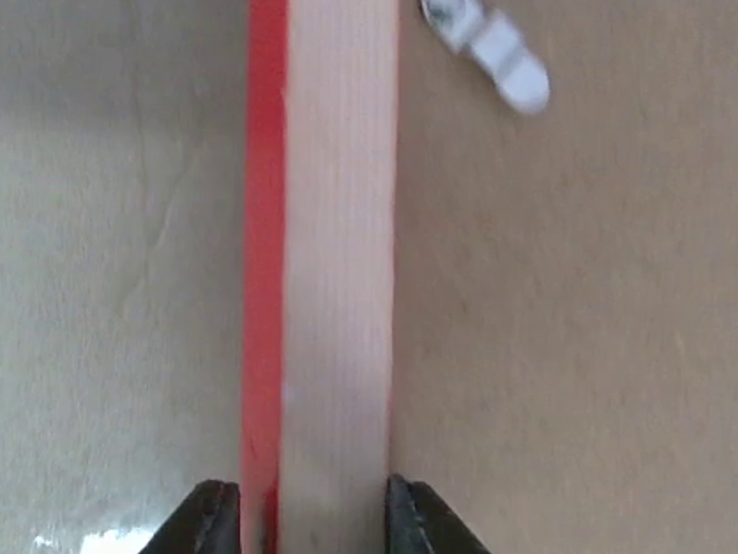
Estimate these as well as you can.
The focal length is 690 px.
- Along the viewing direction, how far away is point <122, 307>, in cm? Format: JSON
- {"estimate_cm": 16}
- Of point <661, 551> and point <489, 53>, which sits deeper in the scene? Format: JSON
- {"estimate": "point <661, 551>"}
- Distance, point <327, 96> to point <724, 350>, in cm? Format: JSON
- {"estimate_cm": 17}
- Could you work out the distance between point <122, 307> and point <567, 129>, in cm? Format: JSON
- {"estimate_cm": 12}
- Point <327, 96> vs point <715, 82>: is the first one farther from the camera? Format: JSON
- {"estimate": false}
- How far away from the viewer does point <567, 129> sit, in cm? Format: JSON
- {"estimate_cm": 19}
